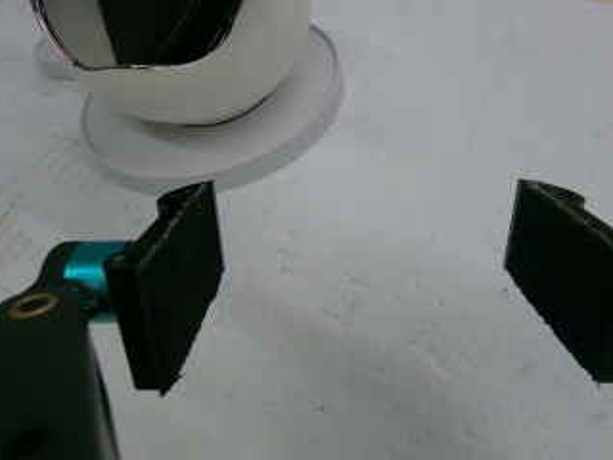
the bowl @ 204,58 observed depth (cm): 18.3
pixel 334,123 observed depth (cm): 25.0
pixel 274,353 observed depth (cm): 17.4
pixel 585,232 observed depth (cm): 7.8
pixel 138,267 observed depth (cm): 7.5
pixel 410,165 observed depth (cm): 22.1
